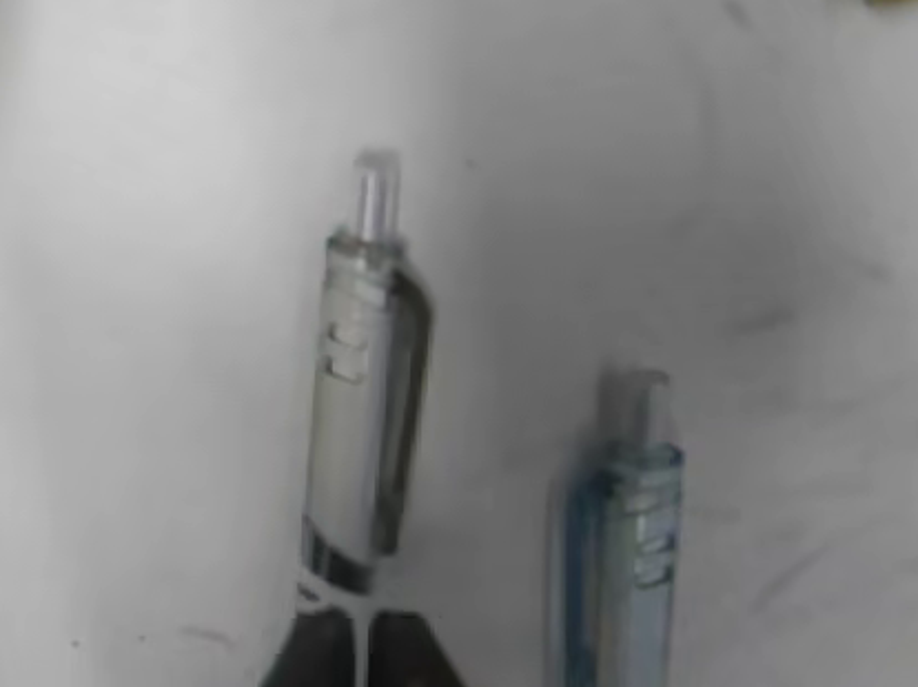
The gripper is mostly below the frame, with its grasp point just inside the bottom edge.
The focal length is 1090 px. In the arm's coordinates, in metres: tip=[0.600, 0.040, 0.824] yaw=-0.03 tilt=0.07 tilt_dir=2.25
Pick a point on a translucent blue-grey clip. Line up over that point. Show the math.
Translucent blue-grey clip: at (582, 601)
Going straight down, the gripper lands at: (363, 506)
Gap right in the image ≈ 0.033 m
Gap up in the image ≈ -0.013 m
Image right, in the arm's axes = (cos(yaw), sin(yaw)) = (cos(-0.03), sin(-0.03)) = (1.000, -0.030)
Image up, in the arm's axes = (-sin(yaw), cos(yaw)) = (0.030, 1.000)
Move = gap right × image right + gap up × image up = 0.033 × (1.000, -0.030) + (-0.013) × (0.030, 1.000) = (0.033, -0.014) m
New position = tip + move = (0.600, 0.040) + (0.033, -0.014) = (0.633, 0.026) m
Distance to move = √(0.033² + (-0.014)²) = 0.036 m
Lined up before the move (within 0.02 m)? 0.036 ≥ 0.02, so no
